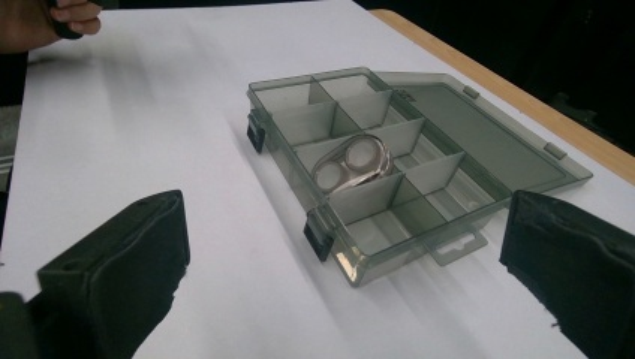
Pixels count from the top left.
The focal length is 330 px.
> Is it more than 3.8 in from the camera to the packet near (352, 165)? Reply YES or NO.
YES
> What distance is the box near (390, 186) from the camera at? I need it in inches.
9.1
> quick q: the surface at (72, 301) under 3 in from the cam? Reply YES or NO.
YES
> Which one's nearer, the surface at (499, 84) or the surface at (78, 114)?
surface at (78, 114)
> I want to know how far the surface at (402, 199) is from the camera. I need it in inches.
9.3
